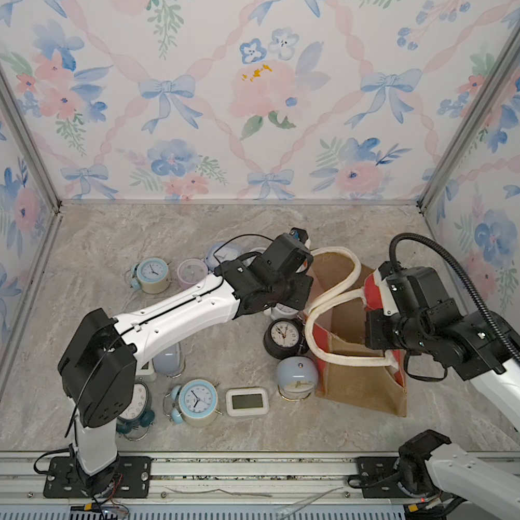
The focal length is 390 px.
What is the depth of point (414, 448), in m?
0.689
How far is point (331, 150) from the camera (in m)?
1.131
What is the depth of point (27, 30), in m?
0.871
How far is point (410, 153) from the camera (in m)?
1.132
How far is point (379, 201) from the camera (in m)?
1.269
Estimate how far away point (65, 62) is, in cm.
92.5
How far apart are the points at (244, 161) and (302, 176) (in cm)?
19.3
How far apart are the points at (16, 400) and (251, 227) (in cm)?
74.8
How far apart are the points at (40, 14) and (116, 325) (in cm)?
74.7
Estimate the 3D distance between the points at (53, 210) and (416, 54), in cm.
111.5
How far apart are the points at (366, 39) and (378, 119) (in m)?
0.222
